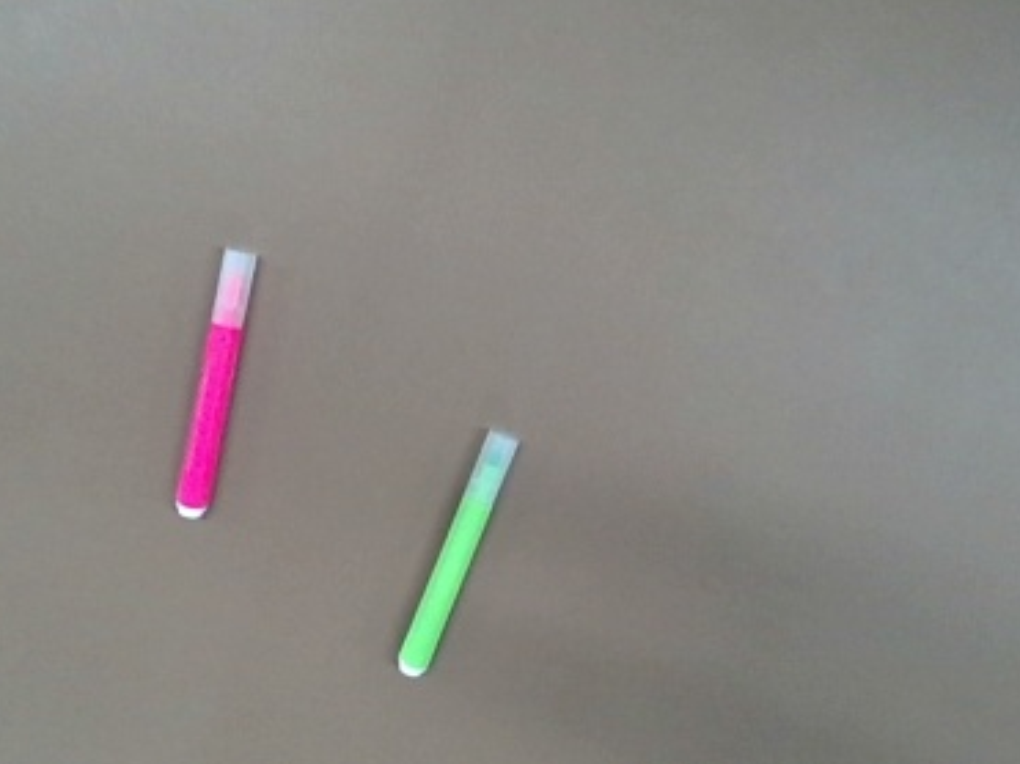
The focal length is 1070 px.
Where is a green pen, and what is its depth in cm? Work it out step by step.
Position in the image: (457, 553)
Opposite edges: (407, 677), (505, 432)
Span in pixels = √((505 - 407)² + (677 - 432)²) = 264 px
Actual span ≈ 13.5 cm
Distance from the camera = focal length × actual span / span in pixels = 1070 × 13.5 / 264 = 54.7 cm
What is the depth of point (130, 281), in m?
0.507
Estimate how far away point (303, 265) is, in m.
0.504
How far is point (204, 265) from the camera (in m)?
0.505
